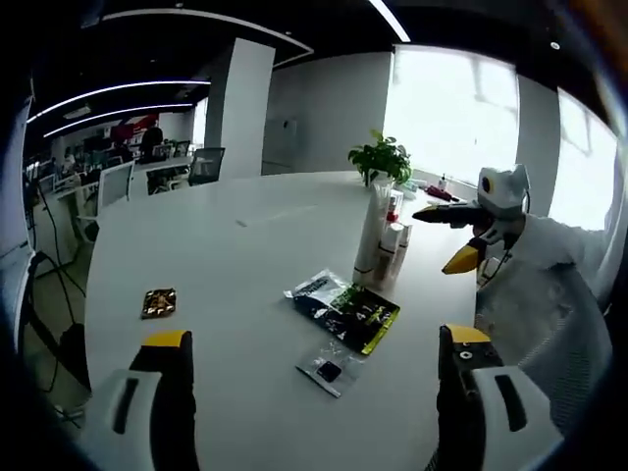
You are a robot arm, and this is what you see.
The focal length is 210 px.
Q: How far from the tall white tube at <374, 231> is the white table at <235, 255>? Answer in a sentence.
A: The distance from the white table at <235, 255> to the tall white tube at <374, 231> is 10.9 inches.
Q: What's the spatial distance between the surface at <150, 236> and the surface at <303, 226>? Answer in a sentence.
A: The actual distance between the surface at <150, 236> and the surface at <303, 226> is close to 17.1 inches.
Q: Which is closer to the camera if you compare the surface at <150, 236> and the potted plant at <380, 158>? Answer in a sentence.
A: Between the surface at <150, 236> and the potted plant at <380, 158>, the lens is nearest to the surface at <150, 236>.
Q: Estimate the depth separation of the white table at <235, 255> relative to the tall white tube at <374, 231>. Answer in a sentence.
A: From the viewpoint, the white table at <235, 255> is farther than the tall white tube at <374, 231> by approximately 3.6 inches.
